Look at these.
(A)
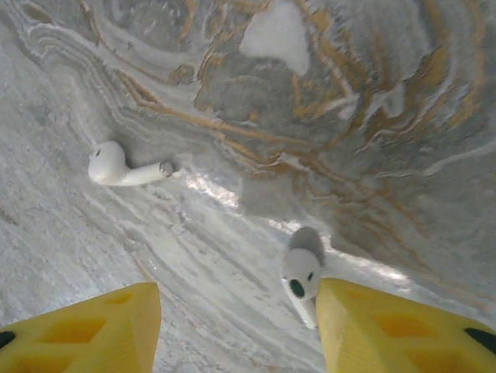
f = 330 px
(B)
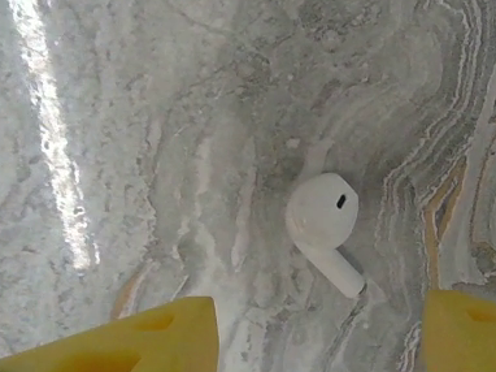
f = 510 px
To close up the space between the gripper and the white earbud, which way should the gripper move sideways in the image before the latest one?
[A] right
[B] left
[B] left
